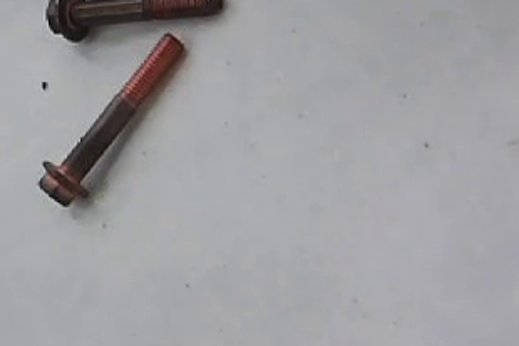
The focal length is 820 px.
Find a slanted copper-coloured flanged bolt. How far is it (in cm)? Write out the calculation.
Pixel: (61, 179)
Edge pixels: (50, 197), (184, 54)
Size in pixels = √((184 - 50)² + (197 - 54)²) = 196 px
Real size ≈ 7.2 cm
Depth = focal length × real size / size in pixels = 820 × 7.2 / 196 = 30.1 cm
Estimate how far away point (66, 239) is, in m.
0.309
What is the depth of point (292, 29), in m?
0.277
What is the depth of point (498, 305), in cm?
21.7
